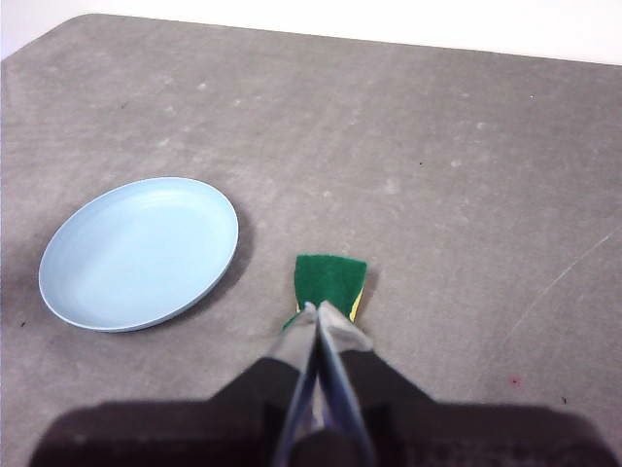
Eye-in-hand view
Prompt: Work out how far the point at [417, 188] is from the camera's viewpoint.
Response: Approximately 0.510 m

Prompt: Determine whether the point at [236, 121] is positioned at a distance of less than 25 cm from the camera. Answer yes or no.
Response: No

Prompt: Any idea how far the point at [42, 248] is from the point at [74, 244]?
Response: Approximately 0.058 m

